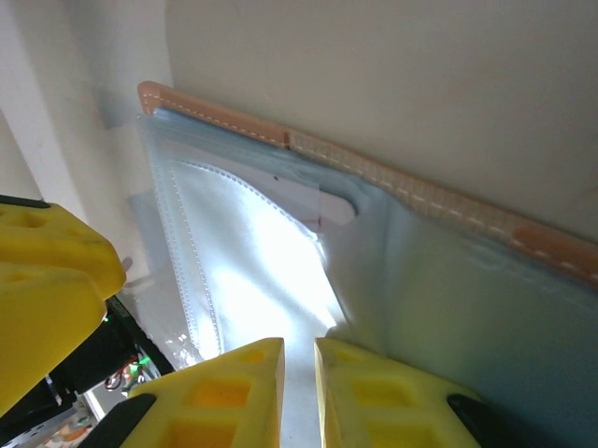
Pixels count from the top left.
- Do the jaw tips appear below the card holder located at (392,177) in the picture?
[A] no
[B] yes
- B
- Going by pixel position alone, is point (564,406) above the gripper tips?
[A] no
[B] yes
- A
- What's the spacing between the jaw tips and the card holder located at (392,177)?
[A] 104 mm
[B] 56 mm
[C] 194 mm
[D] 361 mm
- B
